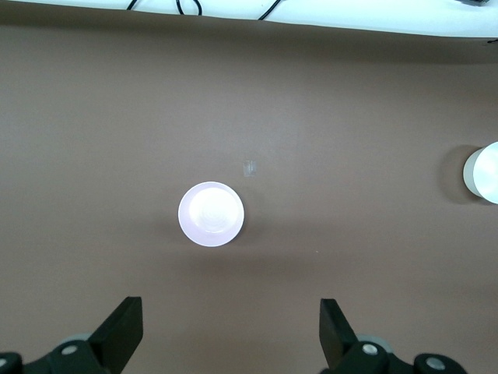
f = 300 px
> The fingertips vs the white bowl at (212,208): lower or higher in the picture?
lower
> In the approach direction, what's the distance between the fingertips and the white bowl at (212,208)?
~421 mm
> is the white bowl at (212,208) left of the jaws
yep
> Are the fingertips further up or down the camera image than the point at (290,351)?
up
